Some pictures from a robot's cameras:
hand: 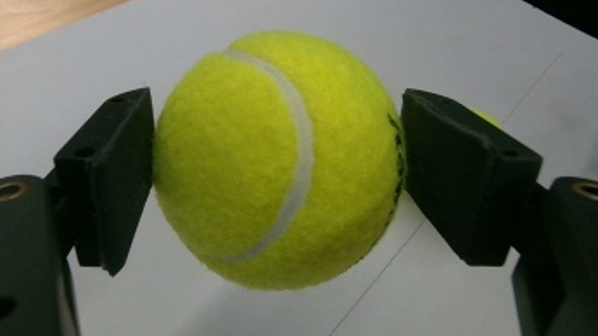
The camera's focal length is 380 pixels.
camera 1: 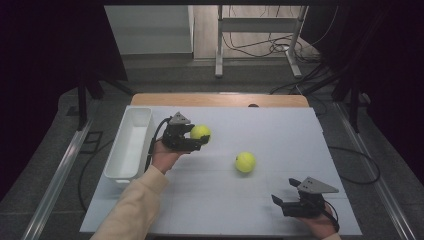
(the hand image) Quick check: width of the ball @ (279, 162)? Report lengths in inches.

Roughly 2.5 inches

